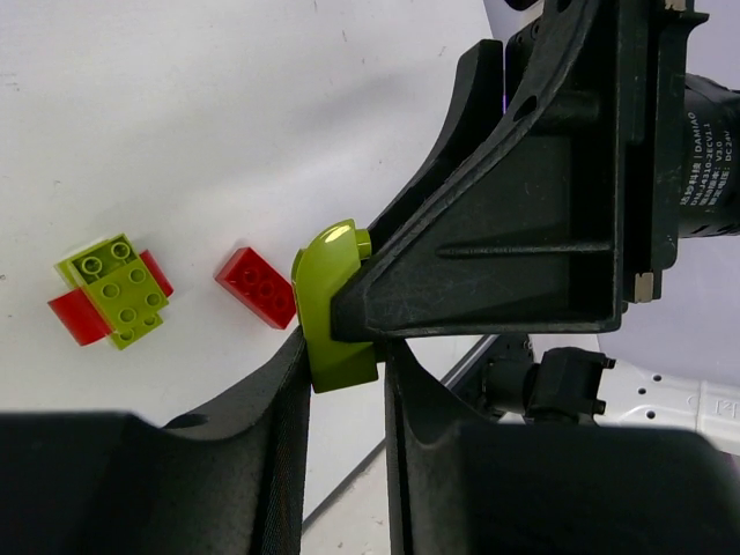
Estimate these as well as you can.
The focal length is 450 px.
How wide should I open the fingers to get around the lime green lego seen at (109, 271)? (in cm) For the lime green lego seen at (109, 271), the width is 3.3 centimeters.
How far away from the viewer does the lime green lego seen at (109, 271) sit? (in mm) Looking through the camera, the lime green lego seen at (109, 271) is about 248 millimeters away.
